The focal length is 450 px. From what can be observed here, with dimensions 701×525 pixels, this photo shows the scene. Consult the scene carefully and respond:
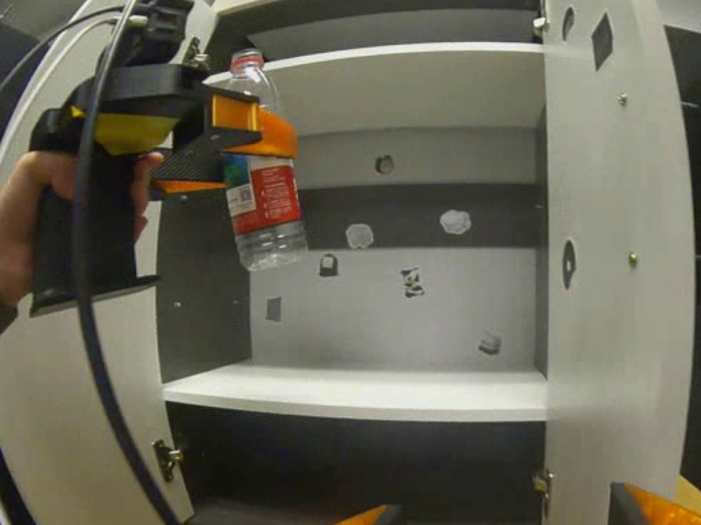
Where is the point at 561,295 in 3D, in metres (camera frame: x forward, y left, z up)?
(0.353, -0.186, -0.032)

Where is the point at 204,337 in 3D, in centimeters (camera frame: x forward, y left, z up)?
(65.0, 23.4, -12.2)

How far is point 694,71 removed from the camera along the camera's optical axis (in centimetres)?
76.1

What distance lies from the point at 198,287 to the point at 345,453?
42.2 centimetres

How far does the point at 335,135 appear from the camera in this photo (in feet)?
2.54

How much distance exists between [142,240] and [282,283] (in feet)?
1.03

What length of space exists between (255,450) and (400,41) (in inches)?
33.71

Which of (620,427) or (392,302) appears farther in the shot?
(392,302)

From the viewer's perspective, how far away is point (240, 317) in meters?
0.76

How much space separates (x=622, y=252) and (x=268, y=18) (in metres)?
0.66

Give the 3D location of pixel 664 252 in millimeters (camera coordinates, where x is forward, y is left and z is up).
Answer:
(150, -132, 9)

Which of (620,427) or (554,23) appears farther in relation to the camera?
(554,23)

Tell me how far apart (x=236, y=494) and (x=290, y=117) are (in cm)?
67.6

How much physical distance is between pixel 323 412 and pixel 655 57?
46.5cm

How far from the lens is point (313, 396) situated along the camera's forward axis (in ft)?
1.63

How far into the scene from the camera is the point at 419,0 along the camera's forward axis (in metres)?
0.54

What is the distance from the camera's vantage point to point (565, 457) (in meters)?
0.30

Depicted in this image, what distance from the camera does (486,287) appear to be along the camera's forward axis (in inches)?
26.28

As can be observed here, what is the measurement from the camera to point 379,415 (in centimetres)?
43.6

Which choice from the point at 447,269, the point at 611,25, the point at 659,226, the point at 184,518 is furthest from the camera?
the point at 447,269

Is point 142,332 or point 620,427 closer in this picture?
point 620,427

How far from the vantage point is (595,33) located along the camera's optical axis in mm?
239

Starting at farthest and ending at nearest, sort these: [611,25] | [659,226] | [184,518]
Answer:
[184,518], [611,25], [659,226]
